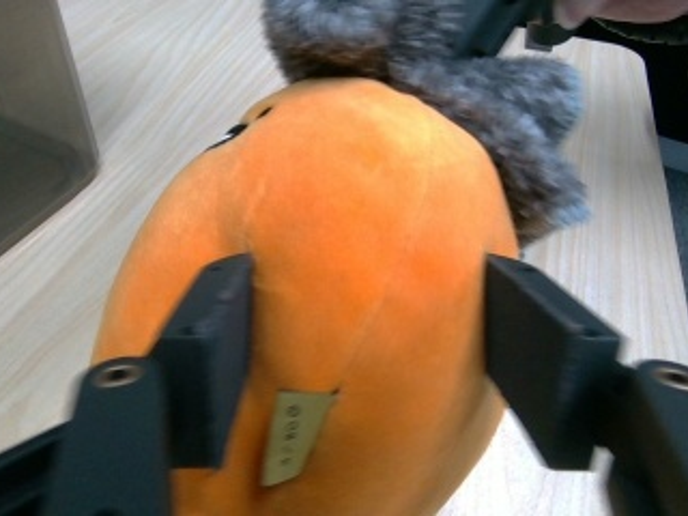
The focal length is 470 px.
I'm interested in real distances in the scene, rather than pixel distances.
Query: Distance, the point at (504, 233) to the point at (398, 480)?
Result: around 0.054 metres
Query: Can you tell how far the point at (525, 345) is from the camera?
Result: around 0.080 metres
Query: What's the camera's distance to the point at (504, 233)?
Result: around 0.101 metres
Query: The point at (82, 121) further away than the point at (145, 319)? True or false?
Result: true
